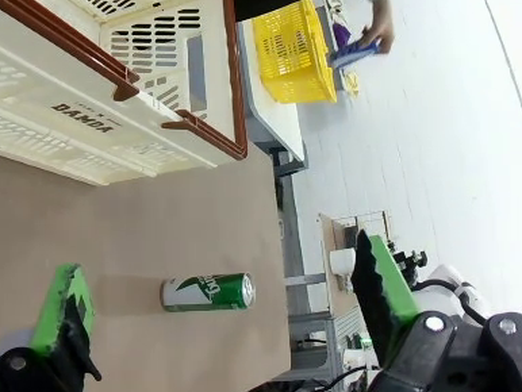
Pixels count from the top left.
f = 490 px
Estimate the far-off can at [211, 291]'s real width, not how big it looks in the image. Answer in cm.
5.0 centimeters.

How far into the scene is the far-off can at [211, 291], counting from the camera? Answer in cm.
68.0 centimeters.

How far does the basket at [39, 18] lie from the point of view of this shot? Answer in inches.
10.0 inches.

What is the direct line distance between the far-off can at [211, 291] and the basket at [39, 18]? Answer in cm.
52.1 centimeters.

